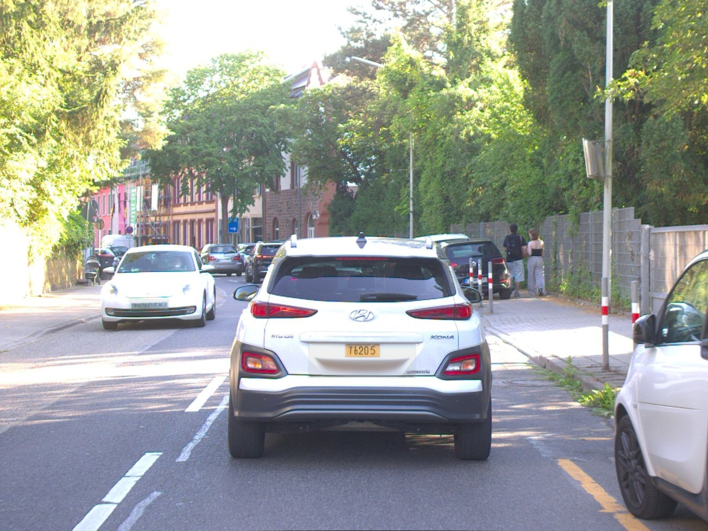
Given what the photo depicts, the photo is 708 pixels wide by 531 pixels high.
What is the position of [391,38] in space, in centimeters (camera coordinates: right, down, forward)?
(155, -923, 6209)

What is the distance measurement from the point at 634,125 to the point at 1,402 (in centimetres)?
1781

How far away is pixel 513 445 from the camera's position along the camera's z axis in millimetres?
11702

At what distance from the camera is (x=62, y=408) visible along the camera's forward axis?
1424cm

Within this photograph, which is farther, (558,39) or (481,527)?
(558,39)

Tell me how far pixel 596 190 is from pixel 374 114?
36.2 metres

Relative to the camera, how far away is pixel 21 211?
3563 cm

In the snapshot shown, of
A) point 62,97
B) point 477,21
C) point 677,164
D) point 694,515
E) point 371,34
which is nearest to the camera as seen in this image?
point 694,515

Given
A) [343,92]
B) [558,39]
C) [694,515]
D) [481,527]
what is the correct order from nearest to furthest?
[694,515], [481,527], [558,39], [343,92]

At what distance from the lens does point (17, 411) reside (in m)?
14.0

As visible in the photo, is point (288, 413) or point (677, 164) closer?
point (288, 413)

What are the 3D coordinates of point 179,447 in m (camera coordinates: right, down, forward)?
(-1.30, 1.34, 11.29)

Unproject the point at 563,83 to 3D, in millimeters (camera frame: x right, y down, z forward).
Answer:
(4393, -3782, 31681)

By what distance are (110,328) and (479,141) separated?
78.8 ft

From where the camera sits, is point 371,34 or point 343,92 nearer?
point 371,34

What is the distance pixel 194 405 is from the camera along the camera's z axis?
14.1 meters

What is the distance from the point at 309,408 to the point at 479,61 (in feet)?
143

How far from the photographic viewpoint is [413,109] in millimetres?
61400

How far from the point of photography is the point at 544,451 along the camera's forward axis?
453 inches

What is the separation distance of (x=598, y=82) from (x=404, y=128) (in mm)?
36991

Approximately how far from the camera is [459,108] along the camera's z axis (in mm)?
50908

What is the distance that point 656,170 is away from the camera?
30566mm

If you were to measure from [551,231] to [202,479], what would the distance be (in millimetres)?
29766
